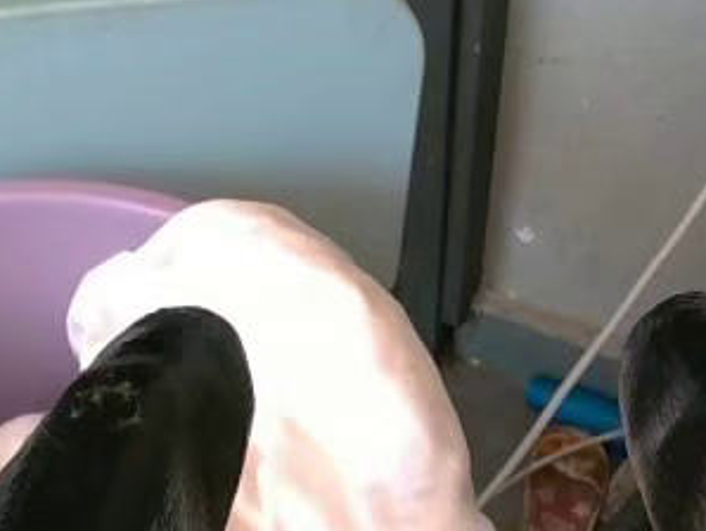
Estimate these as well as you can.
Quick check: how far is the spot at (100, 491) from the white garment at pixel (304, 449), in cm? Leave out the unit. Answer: 26.6
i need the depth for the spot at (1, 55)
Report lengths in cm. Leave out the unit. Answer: 40.8
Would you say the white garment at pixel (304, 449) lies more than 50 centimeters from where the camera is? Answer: No.
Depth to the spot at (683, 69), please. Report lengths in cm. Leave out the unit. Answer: 80.7
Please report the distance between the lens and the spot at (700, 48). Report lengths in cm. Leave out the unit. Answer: 78.9
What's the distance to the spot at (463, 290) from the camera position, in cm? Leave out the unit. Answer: 102.5
